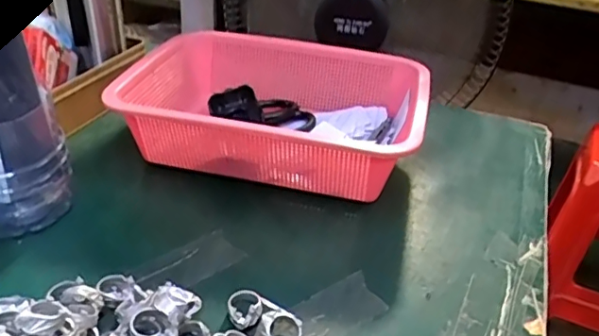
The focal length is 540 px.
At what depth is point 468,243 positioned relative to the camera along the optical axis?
478 millimetres

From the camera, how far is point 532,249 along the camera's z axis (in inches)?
18.98

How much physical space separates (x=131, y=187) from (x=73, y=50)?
7.74 inches

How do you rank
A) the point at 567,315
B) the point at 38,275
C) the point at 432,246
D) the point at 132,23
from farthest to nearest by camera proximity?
the point at 132,23 > the point at 567,315 > the point at 432,246 > the point at 38,275

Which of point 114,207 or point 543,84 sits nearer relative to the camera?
point 114,207

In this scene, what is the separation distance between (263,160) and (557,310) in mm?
1038

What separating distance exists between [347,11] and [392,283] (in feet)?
1.245

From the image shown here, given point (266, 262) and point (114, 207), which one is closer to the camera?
point (266, 262)

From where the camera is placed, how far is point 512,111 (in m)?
2.120

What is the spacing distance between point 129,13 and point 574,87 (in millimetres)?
1673

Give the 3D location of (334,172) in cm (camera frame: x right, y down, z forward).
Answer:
(3.2, 0.4, 48.7)

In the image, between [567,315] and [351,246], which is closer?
[351,246]

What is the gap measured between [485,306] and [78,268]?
1.055 ft

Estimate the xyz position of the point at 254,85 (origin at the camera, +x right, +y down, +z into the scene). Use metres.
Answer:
(-0.055, -0.101, 0.664)

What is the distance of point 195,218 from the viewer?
49.0 centimetres

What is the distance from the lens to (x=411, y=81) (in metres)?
0.572

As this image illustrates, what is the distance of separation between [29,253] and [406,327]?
30.5 centimetres

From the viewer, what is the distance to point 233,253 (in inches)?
17.95

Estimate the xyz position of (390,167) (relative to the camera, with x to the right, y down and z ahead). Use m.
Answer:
(0.079, 0.000, 0.473)

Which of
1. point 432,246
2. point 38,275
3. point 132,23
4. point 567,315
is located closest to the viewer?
point 38,275

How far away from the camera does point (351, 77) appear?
2.040 feet

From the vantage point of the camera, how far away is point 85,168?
543mm

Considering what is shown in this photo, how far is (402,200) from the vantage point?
1.721 feet
